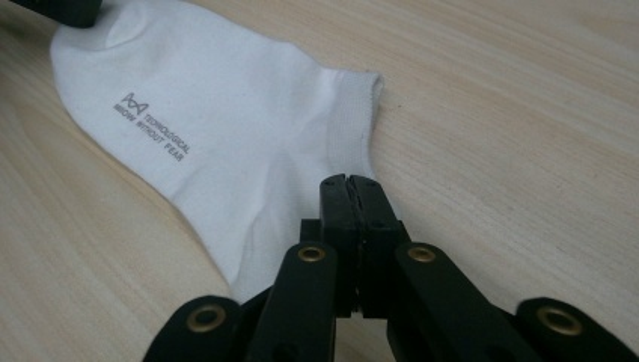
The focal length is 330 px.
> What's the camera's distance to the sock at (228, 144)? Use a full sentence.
The photo places the sock at (228, 144) at a depth of 13 cm.
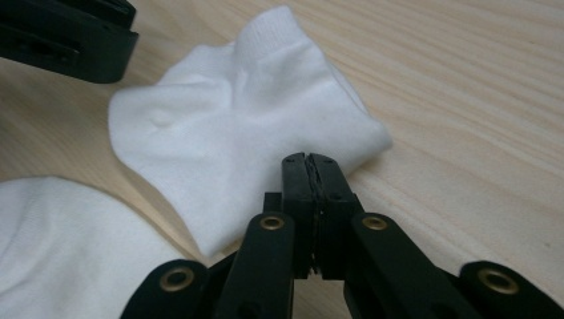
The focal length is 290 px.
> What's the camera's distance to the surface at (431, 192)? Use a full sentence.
The photo places the surface at (431, 192) at a depth of 11 cm.
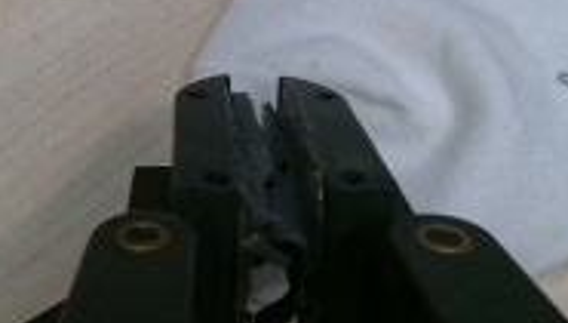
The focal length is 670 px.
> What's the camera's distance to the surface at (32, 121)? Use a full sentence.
The photo places the surface at (32, 121) at a depth of 11 cm.
